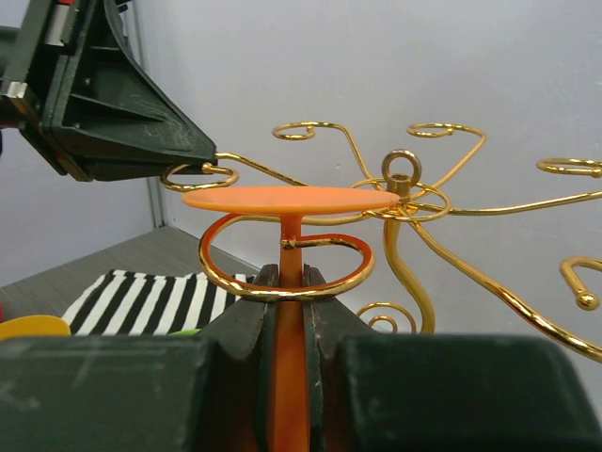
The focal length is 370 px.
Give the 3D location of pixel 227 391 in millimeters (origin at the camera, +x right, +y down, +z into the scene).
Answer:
(-9, 21, 49)

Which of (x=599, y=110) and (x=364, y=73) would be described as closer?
(x=599, y=110)

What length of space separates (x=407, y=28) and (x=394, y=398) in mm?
492

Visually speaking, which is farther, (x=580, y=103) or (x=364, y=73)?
(x=364, y=73)

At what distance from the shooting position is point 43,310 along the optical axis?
589 millimetres

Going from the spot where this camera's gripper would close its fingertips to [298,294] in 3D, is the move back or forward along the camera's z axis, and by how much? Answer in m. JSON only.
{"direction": "back", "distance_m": 0.046}

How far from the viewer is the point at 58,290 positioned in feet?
2.088

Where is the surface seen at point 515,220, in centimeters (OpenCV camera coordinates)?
(25.6, -1.1, 42.7)

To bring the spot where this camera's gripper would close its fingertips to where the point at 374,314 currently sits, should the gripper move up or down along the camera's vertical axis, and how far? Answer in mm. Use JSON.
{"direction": "down", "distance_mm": 118}

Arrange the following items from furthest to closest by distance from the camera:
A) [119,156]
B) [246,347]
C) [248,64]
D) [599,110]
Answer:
[248,64]
[599,110]
[119,156]
[246,347]

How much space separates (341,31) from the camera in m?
0.486

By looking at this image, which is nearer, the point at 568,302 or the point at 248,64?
the point at 568,302

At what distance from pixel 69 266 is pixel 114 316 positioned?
22.0 cm

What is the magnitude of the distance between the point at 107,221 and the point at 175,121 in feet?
2.304

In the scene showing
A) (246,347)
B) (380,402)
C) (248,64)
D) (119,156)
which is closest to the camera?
(380,402)

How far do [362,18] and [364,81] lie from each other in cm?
7.5

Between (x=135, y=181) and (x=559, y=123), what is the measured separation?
0.794 metres

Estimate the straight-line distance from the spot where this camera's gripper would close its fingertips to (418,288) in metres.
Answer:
0.111

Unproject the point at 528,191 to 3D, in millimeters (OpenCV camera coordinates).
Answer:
(260, -43, 409)

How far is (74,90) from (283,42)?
42.1cm

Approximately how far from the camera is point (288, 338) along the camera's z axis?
11.4cm

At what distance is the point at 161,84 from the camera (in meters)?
0.758

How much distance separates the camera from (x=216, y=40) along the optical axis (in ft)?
2.059

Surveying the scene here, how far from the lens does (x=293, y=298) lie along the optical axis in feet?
0.339

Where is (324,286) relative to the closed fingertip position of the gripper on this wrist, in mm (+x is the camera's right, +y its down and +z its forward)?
(11, -1, -41)

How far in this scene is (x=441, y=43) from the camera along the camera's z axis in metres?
0.417

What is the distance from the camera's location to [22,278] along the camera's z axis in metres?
0.705
